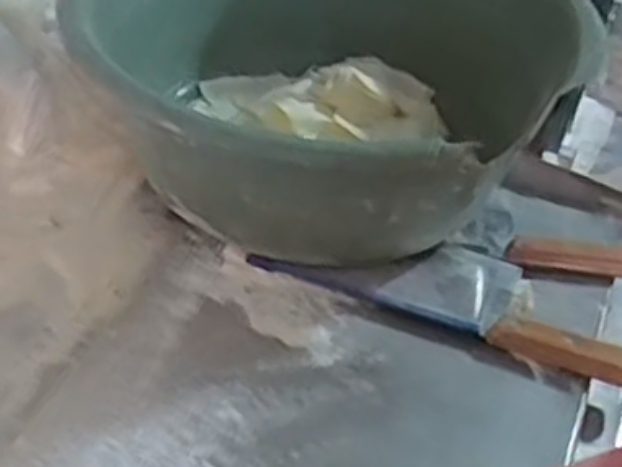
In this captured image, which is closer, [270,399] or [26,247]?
[270,399]

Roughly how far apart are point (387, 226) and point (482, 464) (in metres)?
0.208

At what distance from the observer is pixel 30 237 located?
904 mm

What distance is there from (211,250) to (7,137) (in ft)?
0.774

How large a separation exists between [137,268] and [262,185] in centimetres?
15.3

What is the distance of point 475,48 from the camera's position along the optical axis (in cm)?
104.9

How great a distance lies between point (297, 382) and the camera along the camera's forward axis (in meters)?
0.784

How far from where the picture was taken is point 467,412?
782 mm

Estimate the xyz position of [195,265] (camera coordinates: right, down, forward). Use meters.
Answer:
(-0.101, 0.027, 0.879)

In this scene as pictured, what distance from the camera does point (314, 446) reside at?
73.7 centimetres

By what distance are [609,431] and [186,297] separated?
36.7 centimetres

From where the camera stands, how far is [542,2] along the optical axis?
989 mm

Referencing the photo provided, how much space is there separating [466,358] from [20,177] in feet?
1.452

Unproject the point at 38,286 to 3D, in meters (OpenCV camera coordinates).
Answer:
(-0.232, 0.045, 0.861)

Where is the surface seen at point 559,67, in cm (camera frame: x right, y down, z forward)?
(24.7, -16.5, 100.6)

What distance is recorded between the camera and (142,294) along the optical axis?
0.853 m

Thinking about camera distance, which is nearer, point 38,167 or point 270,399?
point 270,399

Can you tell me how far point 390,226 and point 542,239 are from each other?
0.222m

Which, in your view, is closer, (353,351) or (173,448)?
(173,448)

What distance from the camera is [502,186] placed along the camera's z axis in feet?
3.444

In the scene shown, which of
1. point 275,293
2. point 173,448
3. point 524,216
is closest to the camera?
point 173,448

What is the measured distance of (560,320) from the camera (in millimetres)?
916

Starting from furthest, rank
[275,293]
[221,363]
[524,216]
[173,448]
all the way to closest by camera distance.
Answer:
[524,216] > [275,293] > [221,363] > [173,448]
